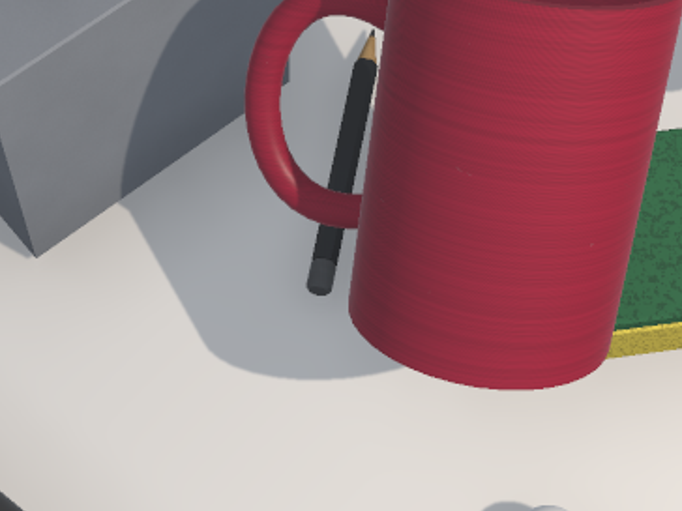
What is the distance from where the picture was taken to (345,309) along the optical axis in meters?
0.495

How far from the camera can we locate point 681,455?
0.478 metres

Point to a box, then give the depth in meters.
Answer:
(85, 4), 0.422 meters

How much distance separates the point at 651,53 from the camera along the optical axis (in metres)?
0.378

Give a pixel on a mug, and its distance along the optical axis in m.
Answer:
[489,145], 0.379 m

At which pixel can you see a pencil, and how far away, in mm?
[345, 165], 510 mm

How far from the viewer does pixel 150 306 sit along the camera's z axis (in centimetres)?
49.3
